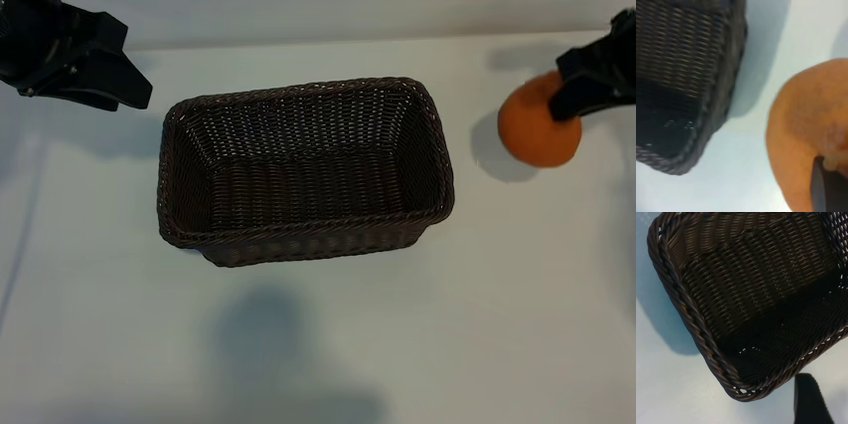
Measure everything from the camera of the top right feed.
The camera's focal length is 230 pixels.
The estimated depth of the basket @ column 713, row 110 from the camera is 203 millimeters.
The real-world distance between the spot at column 833, row 15 and the basket @ column 713, row 110 is approximately 168 millimeters.
As the crow flies, the spot at column 750, row 102 to the spot at column 638, row 124 is 140 millimeters.
The picture puts the spot at column 763, row 160 at a depth of 291 millimeters.
The actual distance between the spot at column 679, row 10 and the spot at column 749, row 131 is close to 193 millimeters.
From the lens, the spot at column 679, row 10 is about 313 millimeters away.
Judging by eye, the spot at column 638, row 124 is 271 millimeters from the camera.
